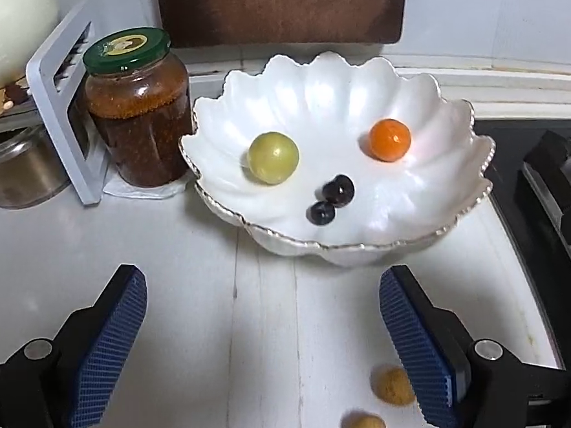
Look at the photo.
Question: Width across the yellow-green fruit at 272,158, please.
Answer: About 4.4 centimeters.

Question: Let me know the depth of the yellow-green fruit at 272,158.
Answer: About 34.9 centimeters.

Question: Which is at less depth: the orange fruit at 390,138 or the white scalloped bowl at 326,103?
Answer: The orange fruit.

